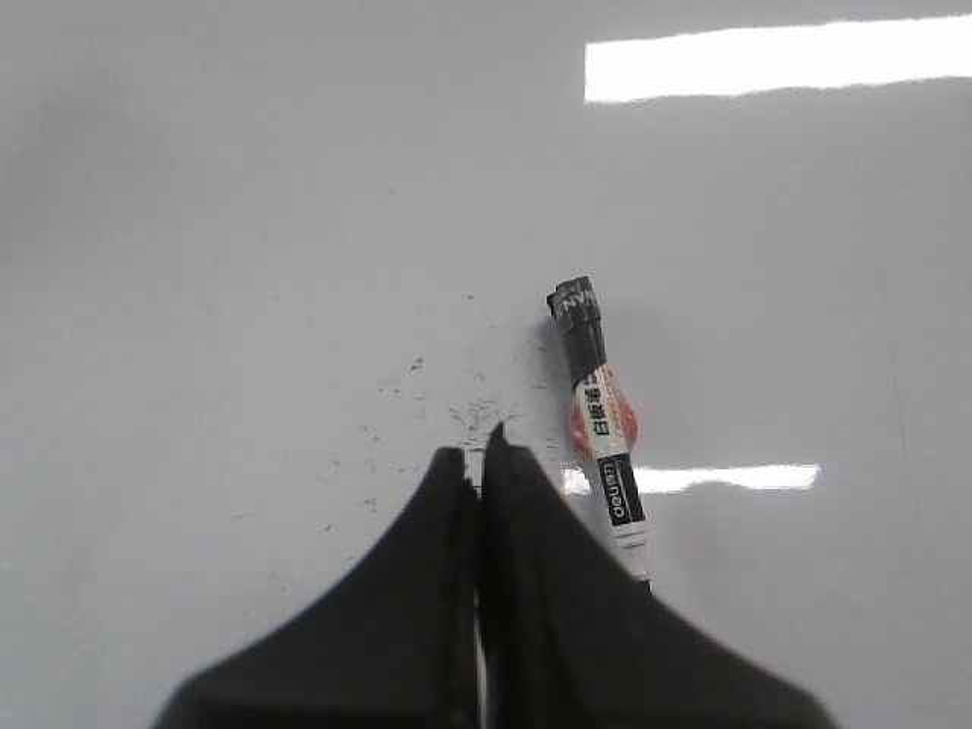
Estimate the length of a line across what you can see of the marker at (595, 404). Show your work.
Physical size: about 11.9 cm
Edges: (556, 287), (646, 554)
Size in the image = sqrt((646 - 556)^2 + (554 - 287)^2) = 282 px
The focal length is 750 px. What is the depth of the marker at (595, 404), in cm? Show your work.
Distance from the camera = focal length * physical size / size in the image = 750 * 11.9 / 282 = 31.6 cm
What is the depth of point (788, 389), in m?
0.341
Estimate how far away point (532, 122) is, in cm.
38.2
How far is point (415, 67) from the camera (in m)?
0.393
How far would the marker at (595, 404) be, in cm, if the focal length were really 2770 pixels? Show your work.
Distance from the camera = focal length * physical size / size in the image = 2770 * 11.9 / 282 = 116.9 cm
